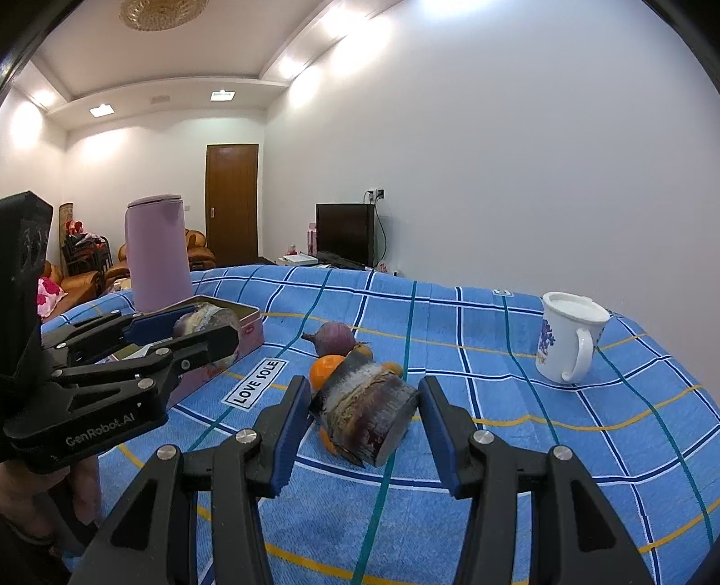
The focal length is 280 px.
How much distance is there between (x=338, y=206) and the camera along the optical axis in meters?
2.104

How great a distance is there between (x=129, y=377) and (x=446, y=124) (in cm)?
173.2

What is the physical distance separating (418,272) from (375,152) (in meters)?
0.967

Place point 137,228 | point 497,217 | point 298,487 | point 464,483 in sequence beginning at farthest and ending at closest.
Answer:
point 497,217
point 137,228
point 298,487
point 464,483

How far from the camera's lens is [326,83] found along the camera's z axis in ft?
7.495

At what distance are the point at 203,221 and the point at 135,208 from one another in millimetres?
4109

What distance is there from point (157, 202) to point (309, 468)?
1.595 ft

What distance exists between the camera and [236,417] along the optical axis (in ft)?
0.716

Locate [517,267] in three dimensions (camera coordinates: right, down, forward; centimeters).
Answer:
(75.3, -12.8, 118.6)

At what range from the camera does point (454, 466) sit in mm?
65

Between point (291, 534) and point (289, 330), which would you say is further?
point (289, 330)

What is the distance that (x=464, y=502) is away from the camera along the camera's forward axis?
0.139m

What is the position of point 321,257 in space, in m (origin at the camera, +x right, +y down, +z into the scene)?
(-0.342, -0.314, 2.444)

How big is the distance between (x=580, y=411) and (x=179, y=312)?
38.9 cm

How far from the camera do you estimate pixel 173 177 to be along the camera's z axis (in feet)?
10.894

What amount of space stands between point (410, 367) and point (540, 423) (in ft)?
0.536

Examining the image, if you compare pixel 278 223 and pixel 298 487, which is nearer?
pixel 298 487

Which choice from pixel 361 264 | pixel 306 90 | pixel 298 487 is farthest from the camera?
pixel 306 90

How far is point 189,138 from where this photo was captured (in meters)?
3.289

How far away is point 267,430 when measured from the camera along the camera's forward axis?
0.078 m

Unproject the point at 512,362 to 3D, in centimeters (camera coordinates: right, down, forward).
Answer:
(20.1, 9.0, 32.1)

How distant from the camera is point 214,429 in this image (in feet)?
0.653

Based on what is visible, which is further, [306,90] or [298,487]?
[306,90]
